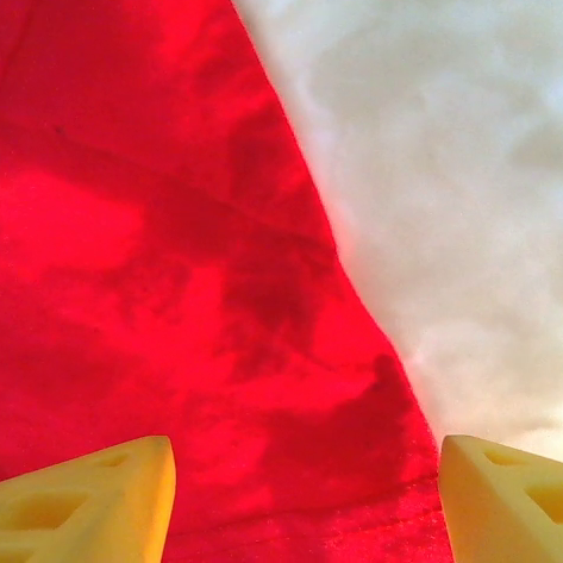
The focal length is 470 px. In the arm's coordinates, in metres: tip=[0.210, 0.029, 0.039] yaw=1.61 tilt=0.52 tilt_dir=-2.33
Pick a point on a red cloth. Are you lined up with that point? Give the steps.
Red cloth: at (132, 274)
Going straight down, the gripper lands at: (350, 406)
Error right in the picture ≈ -0.070 m
Error up in the picture ≈ 0.033 m
Picture right, in the arm's axes = (cos(yaw), sin(yaw)) = (cos(1.61), sin(1.61)) = (-0.039, 0.999)
Picture up, in the arm's axes = (-sin(yaw), cos(yaw)) = (-0.999, -0.039)
Move = error right * picture right + error up * picture up = -0.070 * (-0.039, 0.999) + 0.033 * (-0.999, -0.039) = (-0.030, -0.071) m
Goal = tip + move = (0.210, 0.029) + (-0.030, -0.071) = (0.180, -0.042) m
Distance to move = sqrt((-0.030)^2 + (-0.071)^2) = 0.077 m
Lined up (within 0.02 m)? 0.077 >= 0.02, so no
